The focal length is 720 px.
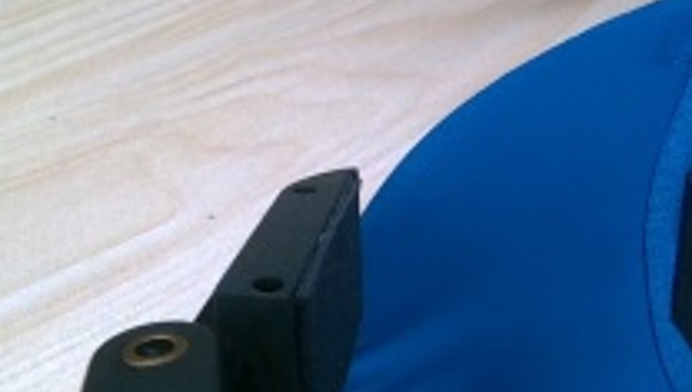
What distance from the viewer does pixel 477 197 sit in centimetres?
12.8

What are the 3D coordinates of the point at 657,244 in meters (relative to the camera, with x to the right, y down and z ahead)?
(0.060, 0.009, 0.132)

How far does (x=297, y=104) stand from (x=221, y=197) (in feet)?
0.104

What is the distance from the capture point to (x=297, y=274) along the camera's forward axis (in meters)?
0.080

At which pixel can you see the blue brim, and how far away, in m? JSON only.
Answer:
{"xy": [517, 380], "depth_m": 0.130}

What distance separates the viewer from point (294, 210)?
0.097 m

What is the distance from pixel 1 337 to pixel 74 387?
0.071ft

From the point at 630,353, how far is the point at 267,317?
84 millimetres

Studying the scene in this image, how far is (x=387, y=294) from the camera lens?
0.118 meters

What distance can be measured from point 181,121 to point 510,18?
0.092m

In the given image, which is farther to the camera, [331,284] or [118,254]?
[118,254]

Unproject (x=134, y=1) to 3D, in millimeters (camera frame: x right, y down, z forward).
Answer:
(-58, -55, 218)

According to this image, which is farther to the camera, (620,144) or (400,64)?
(400,64)

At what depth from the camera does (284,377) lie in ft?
0.255

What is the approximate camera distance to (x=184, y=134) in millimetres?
189

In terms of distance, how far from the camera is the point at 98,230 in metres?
0.177

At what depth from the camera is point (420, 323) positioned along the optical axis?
127 mm

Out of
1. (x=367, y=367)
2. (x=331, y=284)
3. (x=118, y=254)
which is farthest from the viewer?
(x=118, y=254)
